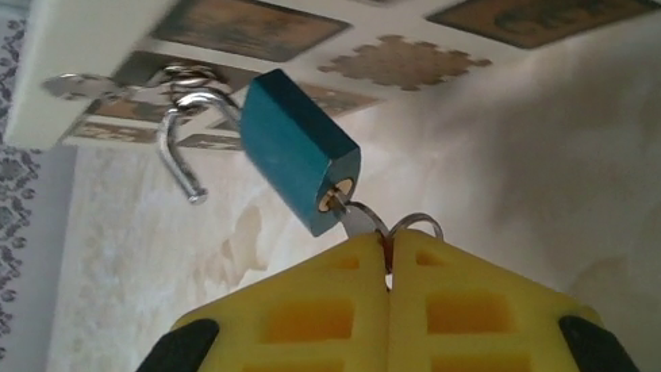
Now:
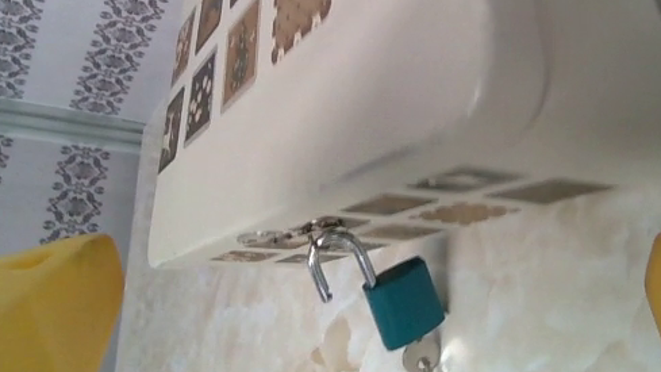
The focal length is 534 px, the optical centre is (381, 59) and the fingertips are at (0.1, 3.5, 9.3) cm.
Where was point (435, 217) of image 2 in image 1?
[362, 73]
